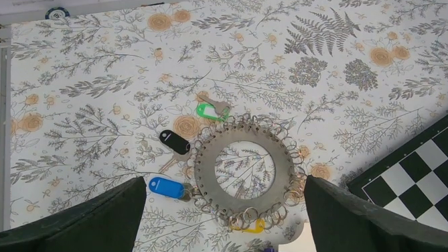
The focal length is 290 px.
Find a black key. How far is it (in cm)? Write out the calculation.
Position in the image: (175, 142)
Endpoints: (160, 133), (189, 151)
Size in pixels = √((189 - 160)² + (151 - 133)²) = 34 px
True size ≈ 5.0 cm
Distance from the camera = focal length × true size / size in pixels = 290 × 5.0 / 34 = 42.6 cm
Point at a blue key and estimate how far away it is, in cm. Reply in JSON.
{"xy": [165, 187], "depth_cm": 38.7}
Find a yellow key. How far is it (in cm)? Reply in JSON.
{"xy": [254, 227], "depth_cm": 37.8}
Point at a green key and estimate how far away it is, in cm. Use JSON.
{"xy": [211, 110], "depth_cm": 43.7}
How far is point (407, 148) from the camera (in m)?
0.416
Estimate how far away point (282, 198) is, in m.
0.393
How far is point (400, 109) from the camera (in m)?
0.463
